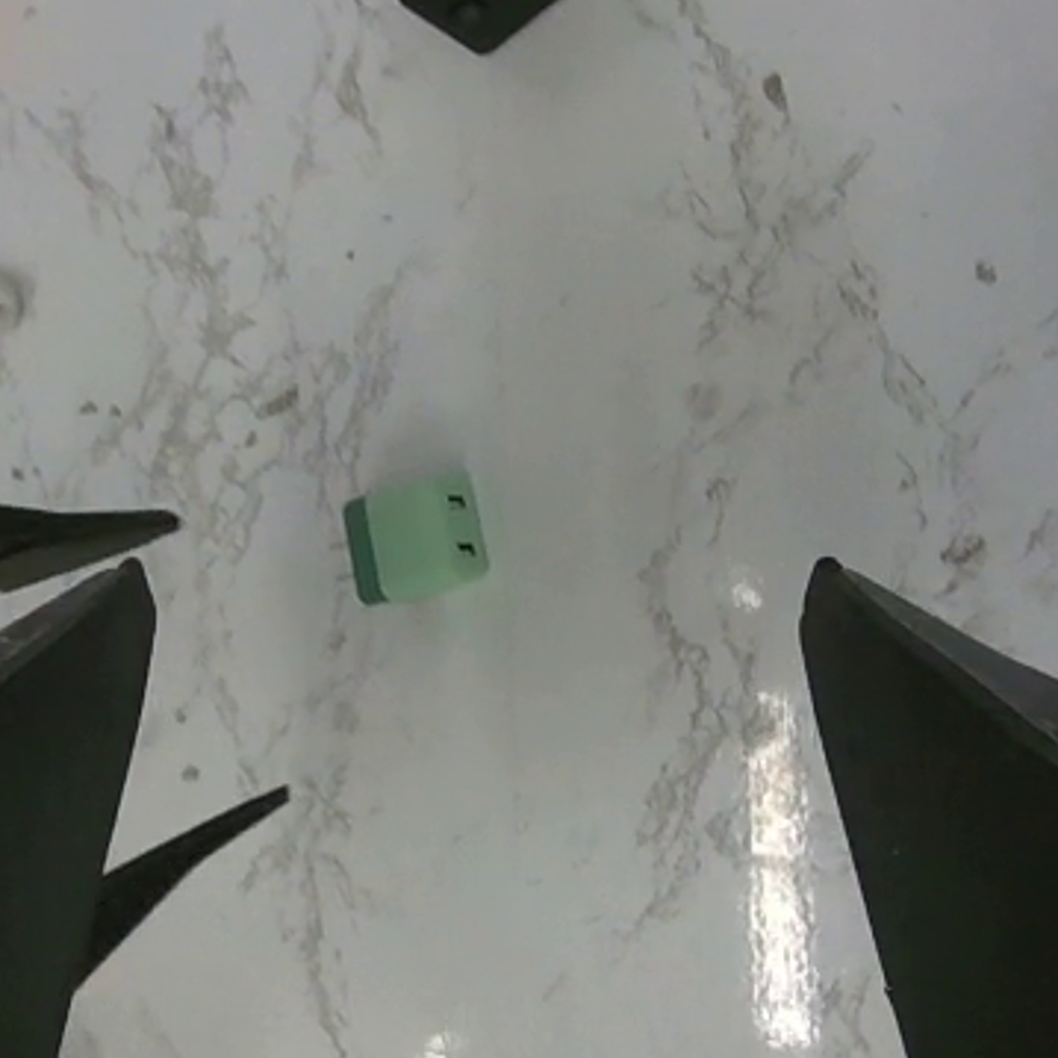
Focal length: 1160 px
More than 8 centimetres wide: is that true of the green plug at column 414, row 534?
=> no
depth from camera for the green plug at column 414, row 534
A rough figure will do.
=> The green plug at column 414, row 534 sits about 42 centimetres away.
